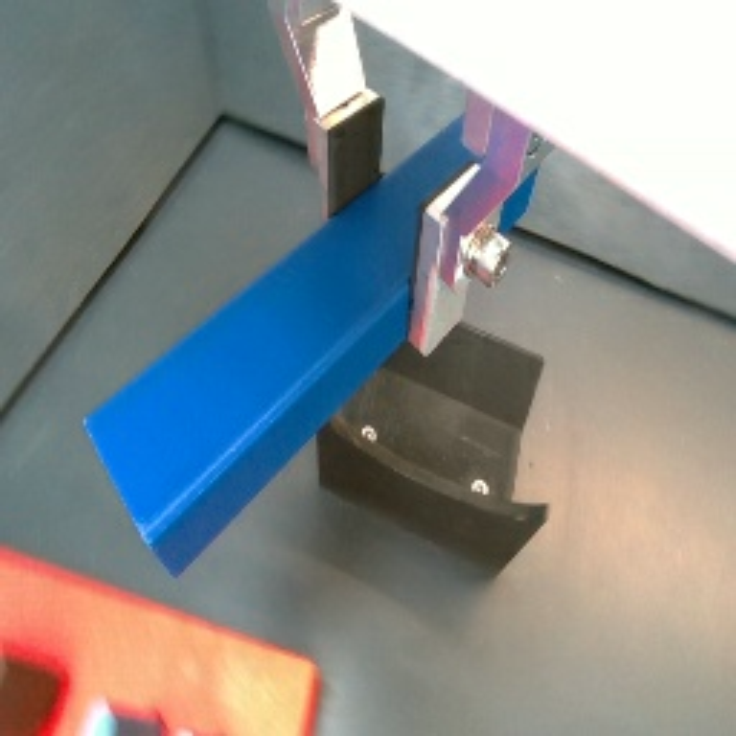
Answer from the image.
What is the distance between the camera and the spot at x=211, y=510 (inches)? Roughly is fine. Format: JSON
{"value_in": 4}
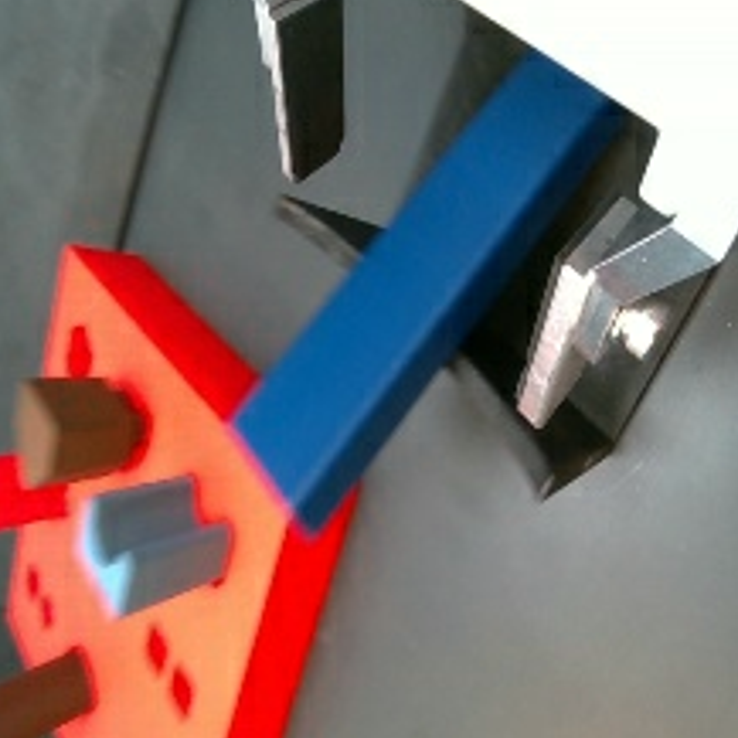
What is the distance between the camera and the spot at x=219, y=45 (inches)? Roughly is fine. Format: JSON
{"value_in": 13}
